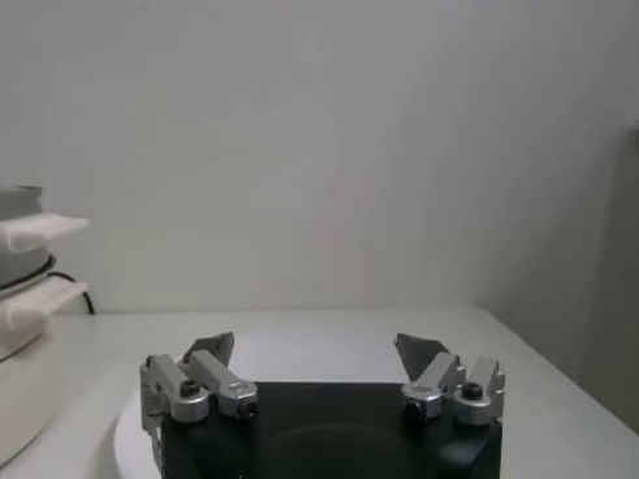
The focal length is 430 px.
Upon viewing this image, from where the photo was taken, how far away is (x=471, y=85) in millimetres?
629

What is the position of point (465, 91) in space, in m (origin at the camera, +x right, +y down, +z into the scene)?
(0.211, -0.214, 0.630)

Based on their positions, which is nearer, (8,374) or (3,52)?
(8,374)

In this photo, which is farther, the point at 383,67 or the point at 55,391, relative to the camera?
the point at 383,67

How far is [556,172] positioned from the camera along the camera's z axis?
662 millimetres

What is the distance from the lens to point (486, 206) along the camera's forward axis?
2.188ft

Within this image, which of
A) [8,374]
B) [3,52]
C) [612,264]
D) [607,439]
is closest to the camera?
[8,374]

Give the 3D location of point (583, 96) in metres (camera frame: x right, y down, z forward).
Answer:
(0.385, -0.208, 0.641)

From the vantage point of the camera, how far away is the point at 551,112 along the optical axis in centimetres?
64.3

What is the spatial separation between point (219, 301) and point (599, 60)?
2.192ft

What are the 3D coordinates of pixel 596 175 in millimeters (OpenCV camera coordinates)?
(420, -98, 666)

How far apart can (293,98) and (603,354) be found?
0.655 meters

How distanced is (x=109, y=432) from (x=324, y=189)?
1.382ft

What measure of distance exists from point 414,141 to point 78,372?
545mm

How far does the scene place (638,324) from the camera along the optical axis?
721mm

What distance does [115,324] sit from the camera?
62.9cm

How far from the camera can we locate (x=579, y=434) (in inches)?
14.77

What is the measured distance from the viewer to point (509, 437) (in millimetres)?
371

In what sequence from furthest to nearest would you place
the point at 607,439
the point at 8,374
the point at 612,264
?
the point at 612,264 > the point at 607,439 > the point at 8,374

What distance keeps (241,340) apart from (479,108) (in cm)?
47.1

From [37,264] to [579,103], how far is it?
726 millimetres

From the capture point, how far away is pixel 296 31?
602 millimetres
